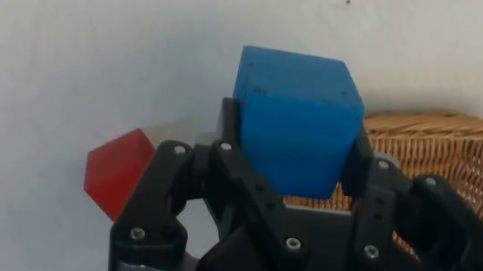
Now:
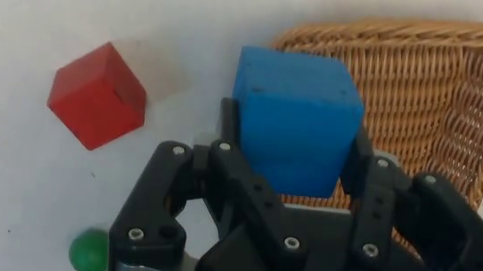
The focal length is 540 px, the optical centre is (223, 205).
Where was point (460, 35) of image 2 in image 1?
[462, 130]
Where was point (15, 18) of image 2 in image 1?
[52, 109]
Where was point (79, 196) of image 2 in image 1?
[99, 262]
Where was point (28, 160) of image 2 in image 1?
[53, 231]
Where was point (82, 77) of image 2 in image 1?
[116, 163]
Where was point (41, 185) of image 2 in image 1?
[63, 253]
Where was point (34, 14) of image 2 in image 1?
[70, 106]
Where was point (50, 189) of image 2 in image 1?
[72, 256]
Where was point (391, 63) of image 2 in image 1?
[396, 146]
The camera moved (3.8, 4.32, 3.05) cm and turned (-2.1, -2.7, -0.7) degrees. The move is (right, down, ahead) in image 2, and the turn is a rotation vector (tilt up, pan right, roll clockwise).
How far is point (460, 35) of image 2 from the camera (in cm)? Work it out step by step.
Match in image 1: (462, 130)
Lens distortion: small
Without the rotation = (462, 130) rotated by (2.1, 2.7, 0.7) degrees = (496, 111)
Parallax in y = 111 − 35 = 76 px
Pixels from centre = 111 − 205 = -94 px
Depth = (focal length × move down − pixels from centre × move ahead) / parallax = (540 × 4.32 − (-94) × 3.05) / 76 = (2332.8 − (-286.7)) / 76 = 2619.5 / 76 = 34.5 cm
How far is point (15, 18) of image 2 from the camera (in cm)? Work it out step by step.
Match in image 1: (52, 109)
Lens distortion: small
Without the rotation = (52, 109) rotated by (2.1, 2.7, 0.7) degrees = (80, 88)
Parallax in y = 88 − 18 = 70 px
Pixels from centre = 88 − 205 = -117 px
Depth = (focal length × move down − pixels from centre × move ahead) / parallax = (540 × 4.32 − (-117) × 3.05) / 70 = (2332.8 − (-356.85)) / 70 = 2689.65 / 70 = 38.4 cm
